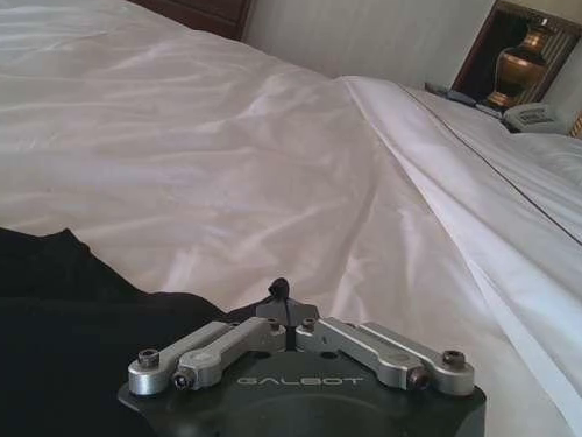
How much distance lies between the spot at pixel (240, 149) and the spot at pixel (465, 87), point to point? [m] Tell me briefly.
It's about 3.001 m.
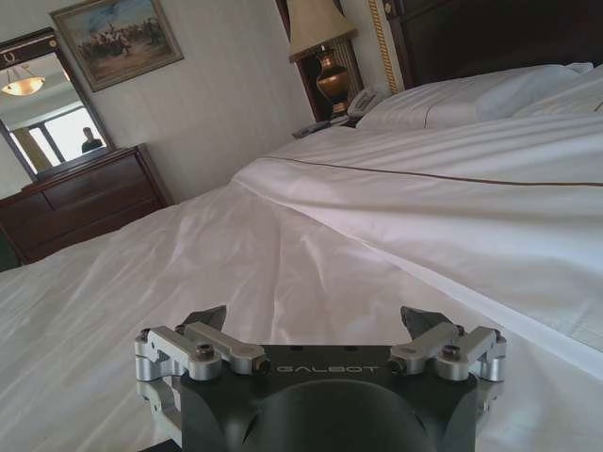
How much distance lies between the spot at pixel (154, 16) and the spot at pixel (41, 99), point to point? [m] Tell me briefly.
It's about 1.119 m.
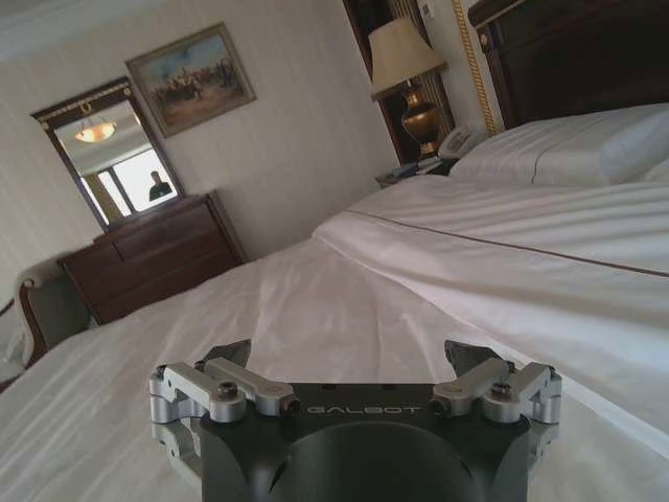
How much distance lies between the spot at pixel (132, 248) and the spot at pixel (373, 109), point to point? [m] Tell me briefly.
It's about 2.208 m.
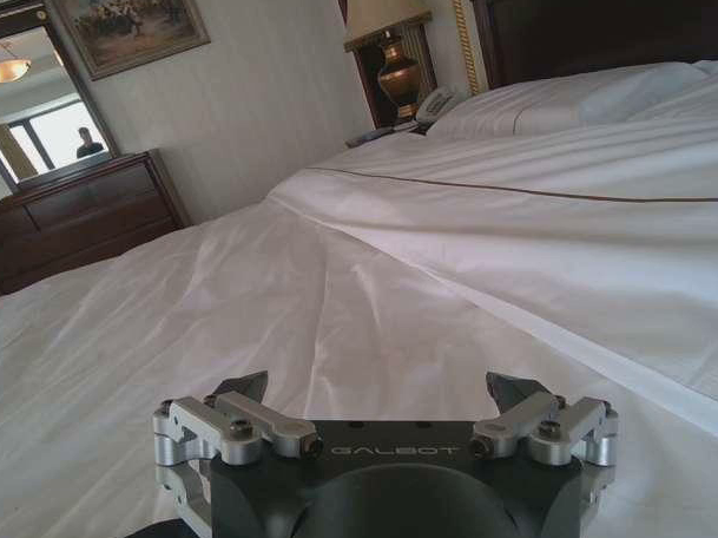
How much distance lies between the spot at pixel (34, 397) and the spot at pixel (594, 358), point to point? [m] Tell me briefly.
It's about 0.722 m.
